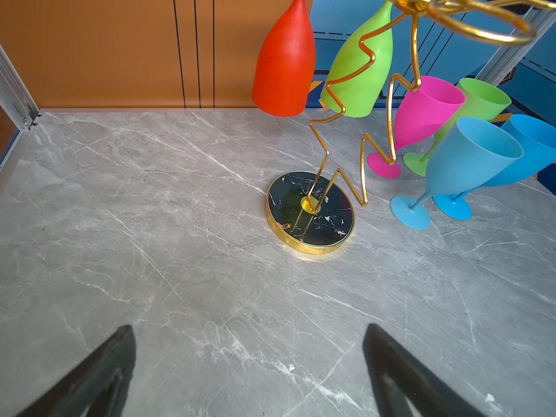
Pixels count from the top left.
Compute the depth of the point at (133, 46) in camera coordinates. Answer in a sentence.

The camera is separated from the point at (133, 46) by 439 millimetres.

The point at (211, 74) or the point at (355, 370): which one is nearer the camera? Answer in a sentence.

Checking the point at (211, 74) against the point at (355, 370), the one with less depth is the point at (355, 370).

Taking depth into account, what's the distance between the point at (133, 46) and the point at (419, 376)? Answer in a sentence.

The distance separating the point at (133, 46) and the point at (419, 376) is roughly 610 millimetres.

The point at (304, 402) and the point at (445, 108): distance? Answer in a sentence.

The distance separating the point at (304, 402) and the point at (445, 108) is roughly 447 millimetres.

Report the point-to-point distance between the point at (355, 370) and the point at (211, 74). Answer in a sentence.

A string stretched from the point at (355, 370) to the point at (211, 74) would measure 586 millimetres.

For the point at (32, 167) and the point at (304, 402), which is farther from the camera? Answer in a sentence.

Looking at the point at (32, 167) and the point at (304, 402), the one further back is the point at (32, 167).

